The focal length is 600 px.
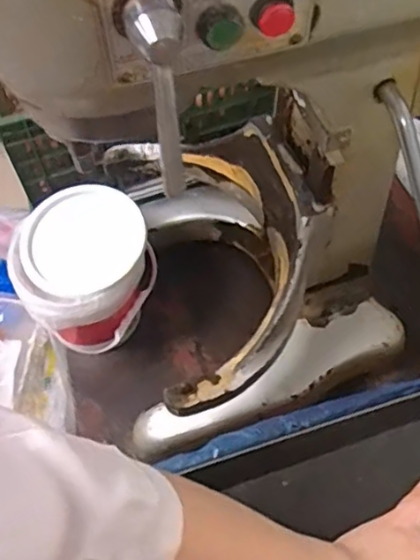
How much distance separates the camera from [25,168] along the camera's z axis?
0.902 m

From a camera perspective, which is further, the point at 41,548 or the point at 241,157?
the point at 241,157

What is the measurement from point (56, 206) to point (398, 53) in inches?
20.21

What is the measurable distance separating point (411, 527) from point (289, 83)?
14.25 inches

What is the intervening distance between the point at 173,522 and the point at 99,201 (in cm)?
57.0

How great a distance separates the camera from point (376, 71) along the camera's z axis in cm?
53.3

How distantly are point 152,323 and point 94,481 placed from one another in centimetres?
70.3

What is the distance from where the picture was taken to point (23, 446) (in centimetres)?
30.4

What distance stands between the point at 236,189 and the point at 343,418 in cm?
42.8

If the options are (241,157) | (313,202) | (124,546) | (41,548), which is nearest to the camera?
(41,548)

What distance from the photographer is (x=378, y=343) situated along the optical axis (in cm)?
87.7

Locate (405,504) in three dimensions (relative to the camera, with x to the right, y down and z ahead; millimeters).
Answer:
(151, 172, 509)

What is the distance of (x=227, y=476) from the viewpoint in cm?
51.6

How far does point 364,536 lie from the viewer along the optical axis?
0.490m

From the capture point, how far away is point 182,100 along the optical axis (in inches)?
17.91

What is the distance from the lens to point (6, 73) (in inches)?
15.58

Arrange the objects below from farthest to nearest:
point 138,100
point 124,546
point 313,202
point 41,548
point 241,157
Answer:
1. point 241,157
2. point 313,202
3. point 138,100
4. point 124,546
5. point 41,548

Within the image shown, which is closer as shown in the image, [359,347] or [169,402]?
[169,402]

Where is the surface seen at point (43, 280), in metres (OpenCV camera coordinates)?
(-0.223, 0.000, 0.798)

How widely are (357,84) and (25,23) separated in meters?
0.314

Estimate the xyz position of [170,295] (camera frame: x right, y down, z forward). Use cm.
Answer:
(-6.8, 2.4, 102.6)

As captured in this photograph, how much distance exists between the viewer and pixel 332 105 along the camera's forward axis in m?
0.554
